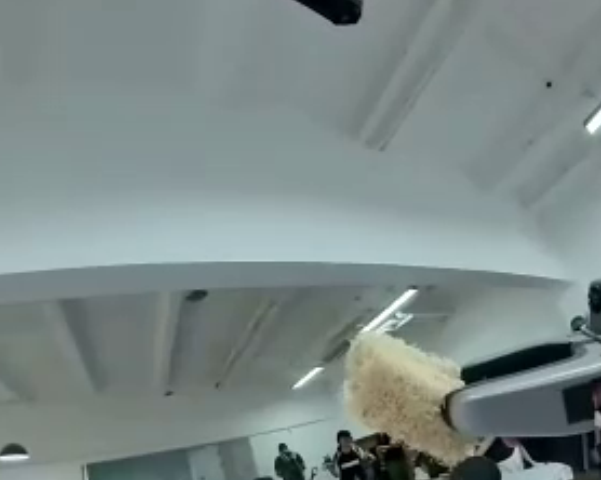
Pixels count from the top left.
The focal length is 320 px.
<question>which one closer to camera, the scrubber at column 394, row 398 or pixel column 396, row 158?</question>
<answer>the scrubber at column 394, row 398</answer>
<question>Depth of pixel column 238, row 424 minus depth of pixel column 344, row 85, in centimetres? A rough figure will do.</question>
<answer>roughly 321 centimetres</answer>
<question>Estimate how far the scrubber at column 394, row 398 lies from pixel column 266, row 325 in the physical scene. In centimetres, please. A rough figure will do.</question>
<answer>roughly 490 centimetres</answer>
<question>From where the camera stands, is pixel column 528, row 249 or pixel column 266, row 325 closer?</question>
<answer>pixel column 528, row 249</answer>
